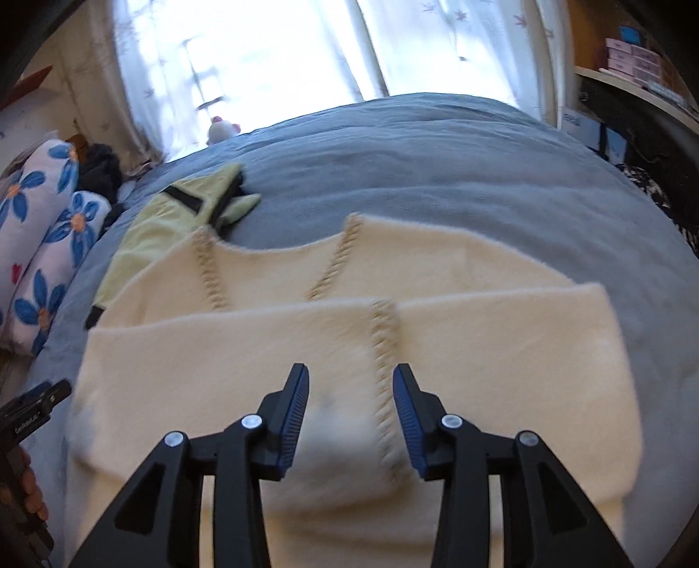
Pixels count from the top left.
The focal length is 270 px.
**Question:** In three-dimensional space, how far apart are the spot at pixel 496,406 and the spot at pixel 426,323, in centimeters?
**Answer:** Looks like 8.0 cm.

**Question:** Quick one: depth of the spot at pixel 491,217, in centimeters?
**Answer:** The spot at pixel 491,217 sits about 27.5 cm away.

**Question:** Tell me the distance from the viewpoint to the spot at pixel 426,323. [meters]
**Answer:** It's 0.194 m away.

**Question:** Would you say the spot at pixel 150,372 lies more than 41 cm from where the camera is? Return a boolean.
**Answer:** false

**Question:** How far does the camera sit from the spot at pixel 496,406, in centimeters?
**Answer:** Depth: 14.4 cm.

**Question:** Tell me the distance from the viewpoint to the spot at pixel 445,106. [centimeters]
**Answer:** 60.2 cm.

